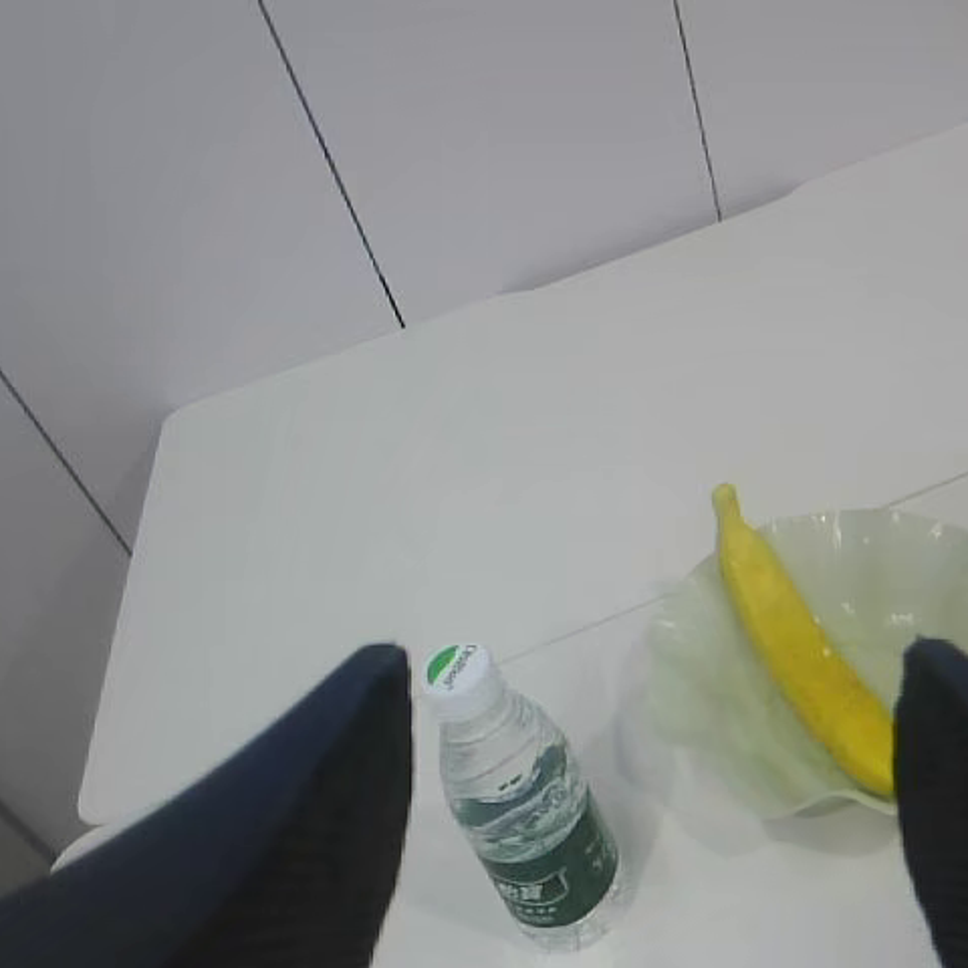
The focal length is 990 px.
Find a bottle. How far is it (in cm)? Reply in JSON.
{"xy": [521, 801], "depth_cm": 42.6}
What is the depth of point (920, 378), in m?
0.806
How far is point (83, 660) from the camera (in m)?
1.250
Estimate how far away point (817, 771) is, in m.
0.528
